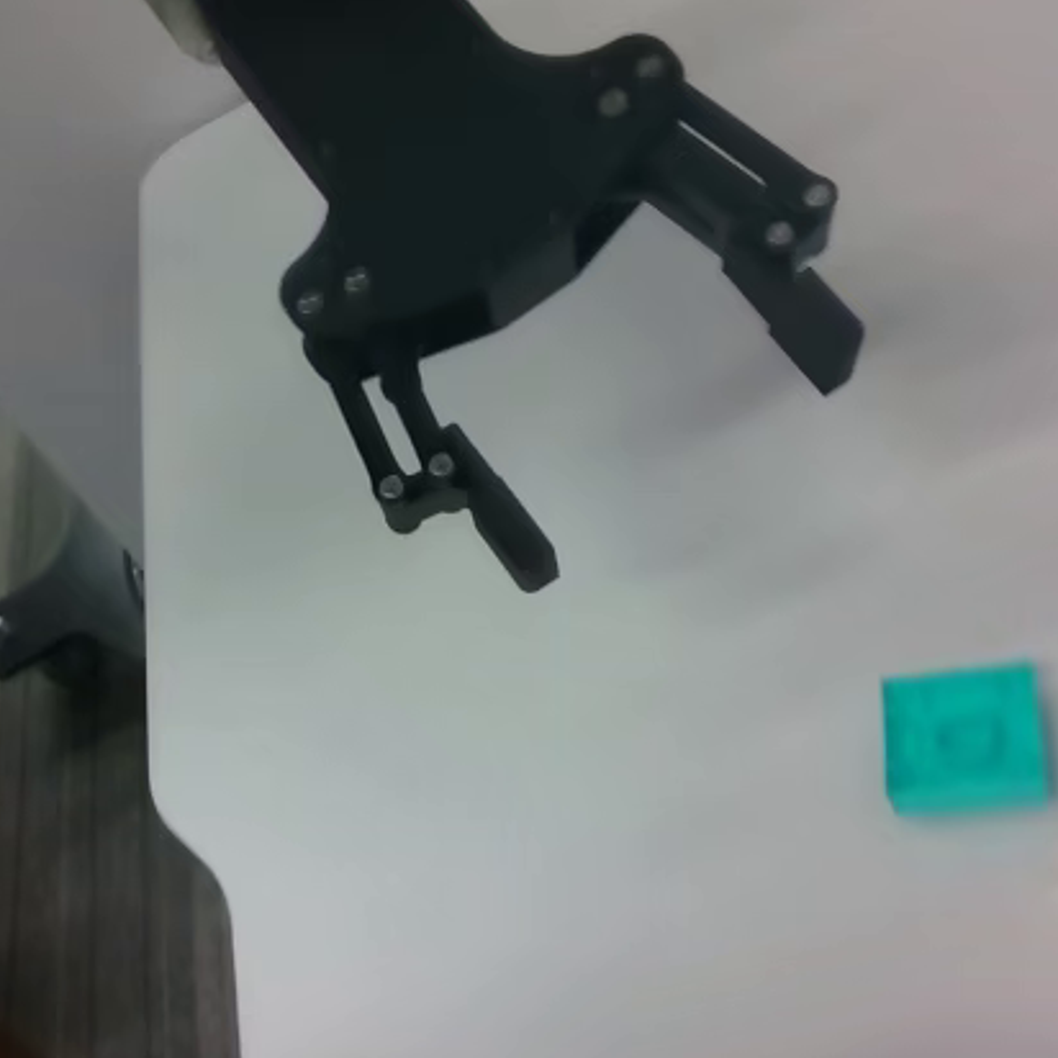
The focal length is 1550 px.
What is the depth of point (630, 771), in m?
0.38
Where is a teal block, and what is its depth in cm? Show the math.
Location: (964, 738)
Edge pixels: (962, 668), (973, 811)
Span in the image = √((973 − 962)² + (811 − 668)²) = 143 px
Physical span ≈ 3.2 cm
Depth = focal length × physical span ÷ span in the image = 1550 × 3.2 ÷ 143 = 34.7 cm
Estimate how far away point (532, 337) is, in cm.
50.0
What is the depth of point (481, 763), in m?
0.41
